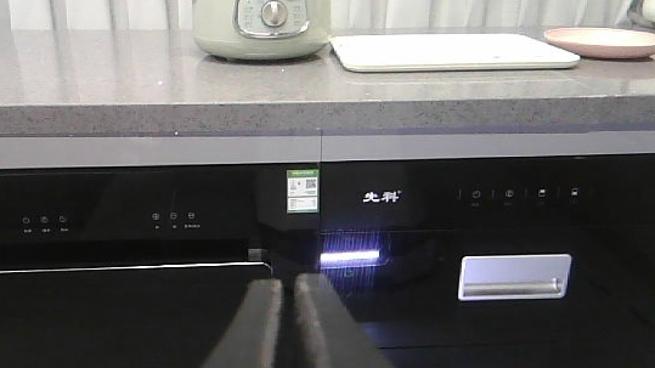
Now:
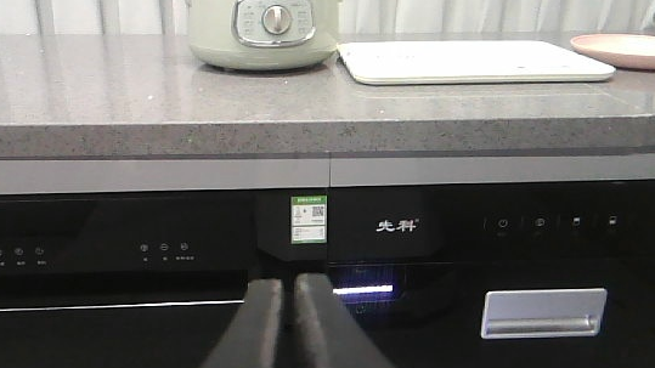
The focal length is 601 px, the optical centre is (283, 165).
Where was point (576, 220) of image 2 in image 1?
[542, 192]
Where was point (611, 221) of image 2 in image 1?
[574, 193]
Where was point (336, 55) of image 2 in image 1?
[328, 47]
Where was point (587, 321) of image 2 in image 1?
[554, 284]
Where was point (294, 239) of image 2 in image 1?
[289, 209]
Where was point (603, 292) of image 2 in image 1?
[567, 257]
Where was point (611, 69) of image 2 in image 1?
[577, 58]
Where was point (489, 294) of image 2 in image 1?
[465, 259]
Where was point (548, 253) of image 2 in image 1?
[517, 221]
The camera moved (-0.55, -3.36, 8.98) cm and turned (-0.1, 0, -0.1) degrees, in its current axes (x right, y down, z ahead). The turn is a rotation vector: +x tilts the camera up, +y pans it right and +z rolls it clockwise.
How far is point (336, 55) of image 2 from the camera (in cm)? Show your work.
Same point in image 1: (328, 47)
Lens distortion: small
With the camera's turn undone = (328, 47) rotated by (0.1, 0, 0.1) degrees = (328, 46)
Parallax in y = 46 - 55 = -9 px, too small to triangulate
Depth by eye: about 103.1 cm
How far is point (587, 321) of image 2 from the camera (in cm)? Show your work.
Same point in image 1: (554, 284)
Lens distortion: small
With the camera's turn undone = (554, 284) rotated by (0.1, 0, 0.1) degrees = (554, 283)
Parallax in y = 283 - 321 = -38 px
Pixels from centre = 283 - 165 = 118 px
Depth = (focal length * move down - pixels from centre * move ahead) / parallax = (601 * (-3.36) - 118 * 8.98) / (-38) = (-2019.36 - 1059.64) / (-38) = -3079 / (-38) = 81.0 cm
